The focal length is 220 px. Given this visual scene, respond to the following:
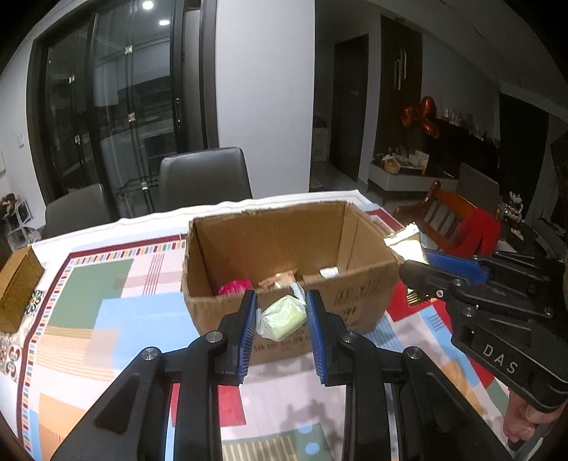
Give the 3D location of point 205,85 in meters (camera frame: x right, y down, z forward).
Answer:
(-0.436, -0.886, 0.959)

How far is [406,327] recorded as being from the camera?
29.4 centimetres

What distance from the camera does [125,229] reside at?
1.736 ft

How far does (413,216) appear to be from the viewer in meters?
0.745

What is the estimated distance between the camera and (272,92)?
3.500 feet

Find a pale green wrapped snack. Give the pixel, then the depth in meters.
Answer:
(284, 317), 0.113 meters

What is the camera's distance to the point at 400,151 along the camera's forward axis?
7.254 feet

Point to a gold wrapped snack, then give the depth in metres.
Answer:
(403, 241), 0.141 metres

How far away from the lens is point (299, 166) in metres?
1.400

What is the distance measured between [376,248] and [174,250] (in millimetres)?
413

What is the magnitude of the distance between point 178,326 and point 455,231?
0.879 metres

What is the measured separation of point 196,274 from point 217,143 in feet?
3.889

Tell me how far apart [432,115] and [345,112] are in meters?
1.279

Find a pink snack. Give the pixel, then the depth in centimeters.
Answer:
[234, 286], 31.4 centimeters

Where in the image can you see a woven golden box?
[16, 284]

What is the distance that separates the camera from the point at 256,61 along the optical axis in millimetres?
928

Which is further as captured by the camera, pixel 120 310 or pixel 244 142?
pixel 244 142

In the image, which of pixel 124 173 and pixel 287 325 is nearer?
pixel 287 325

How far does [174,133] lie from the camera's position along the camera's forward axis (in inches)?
45.35

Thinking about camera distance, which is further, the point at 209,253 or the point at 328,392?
the point at 209,253

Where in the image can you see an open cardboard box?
(226, 309)

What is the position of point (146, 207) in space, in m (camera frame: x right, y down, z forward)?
(-1.028, -0.253, 1.419)
